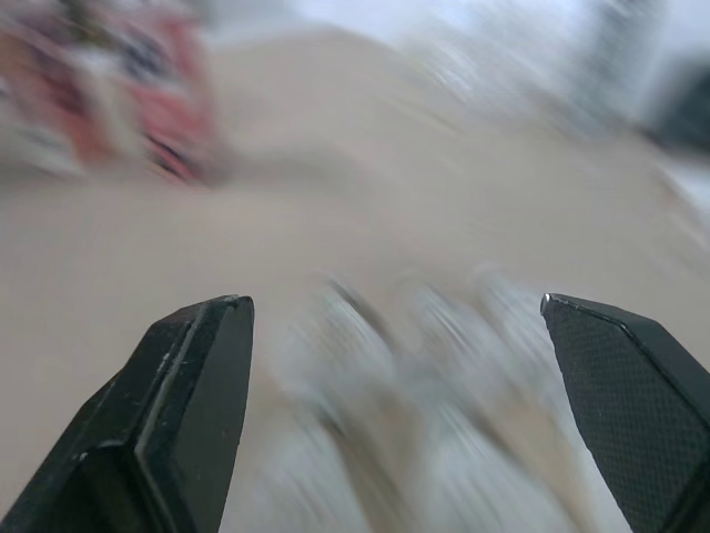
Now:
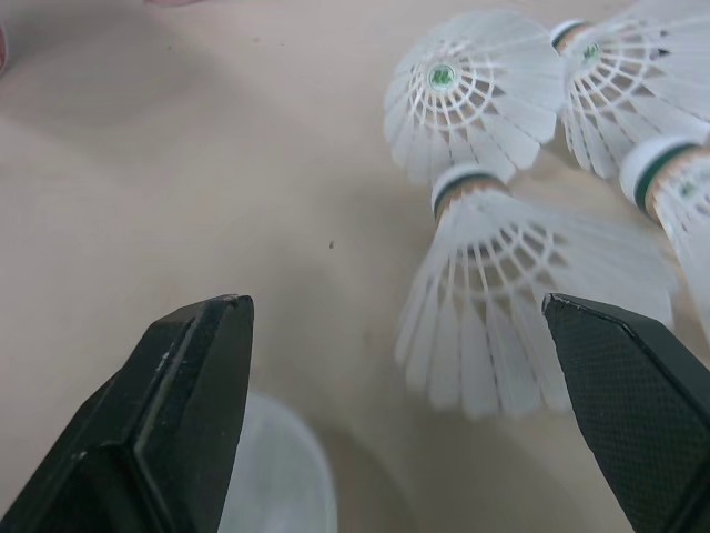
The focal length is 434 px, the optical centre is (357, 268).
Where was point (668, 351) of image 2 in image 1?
on the gripper
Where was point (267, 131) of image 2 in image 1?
hidden
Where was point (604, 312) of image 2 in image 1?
on the gripper
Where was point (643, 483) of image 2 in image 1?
on the gripper
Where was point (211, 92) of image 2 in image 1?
hidden
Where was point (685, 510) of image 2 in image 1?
on the gripper
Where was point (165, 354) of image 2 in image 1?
on the gripper
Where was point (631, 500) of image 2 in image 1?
on the gripper
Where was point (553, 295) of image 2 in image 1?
on the gripper
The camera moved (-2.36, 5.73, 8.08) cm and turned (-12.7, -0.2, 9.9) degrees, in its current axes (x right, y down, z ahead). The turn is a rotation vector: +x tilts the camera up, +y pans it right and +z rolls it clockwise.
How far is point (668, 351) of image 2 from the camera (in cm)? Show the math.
Same point in image 1: it moves with the camera, so can't triangulate
Depth ≈ 6.7 cm
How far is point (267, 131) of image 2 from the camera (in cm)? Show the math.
Same point in image 1: hidden, so can't triangulate
Depth ≈ 17.5 cm
